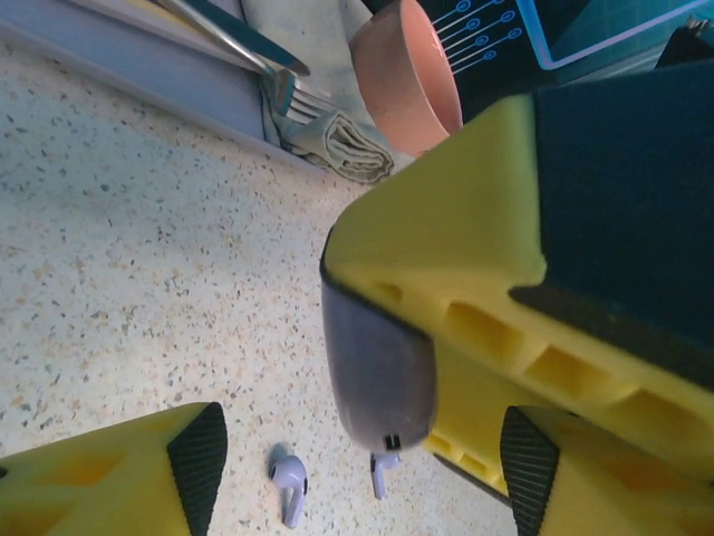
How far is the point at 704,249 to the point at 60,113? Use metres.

0.200 meters.

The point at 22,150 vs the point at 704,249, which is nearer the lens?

The point at 704,249.

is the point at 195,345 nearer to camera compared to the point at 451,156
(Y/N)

N.

